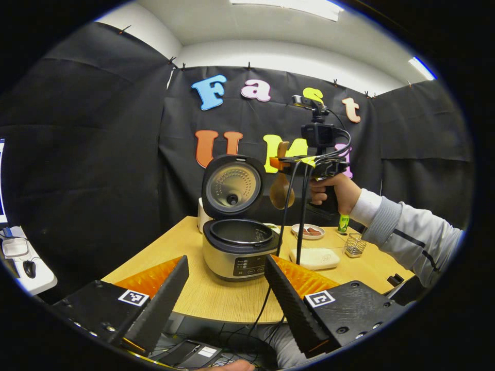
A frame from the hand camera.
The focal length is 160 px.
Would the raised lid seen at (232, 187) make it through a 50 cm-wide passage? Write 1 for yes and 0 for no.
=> 1
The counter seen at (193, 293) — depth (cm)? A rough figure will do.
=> about 33 cm
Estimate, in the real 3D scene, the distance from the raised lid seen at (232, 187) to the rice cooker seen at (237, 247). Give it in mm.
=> about 252 mm
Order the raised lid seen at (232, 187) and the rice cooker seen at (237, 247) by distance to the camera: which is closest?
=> the rice cooker
